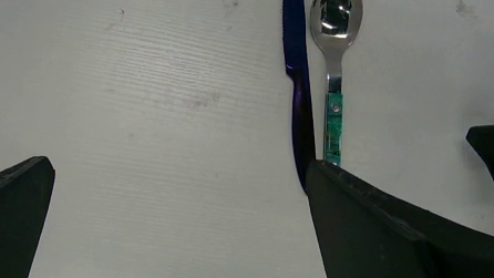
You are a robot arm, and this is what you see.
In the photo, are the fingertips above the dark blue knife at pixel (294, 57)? No
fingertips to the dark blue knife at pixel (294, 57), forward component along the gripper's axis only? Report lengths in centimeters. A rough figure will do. 18 centimeters
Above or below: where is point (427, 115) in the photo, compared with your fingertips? Above
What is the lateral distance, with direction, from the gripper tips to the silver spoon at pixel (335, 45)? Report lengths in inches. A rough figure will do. Right: 5 inches
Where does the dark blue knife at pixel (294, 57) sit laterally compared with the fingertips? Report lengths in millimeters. Right: 85 millimeters
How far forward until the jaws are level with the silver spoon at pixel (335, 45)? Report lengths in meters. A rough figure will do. 0.18 meters
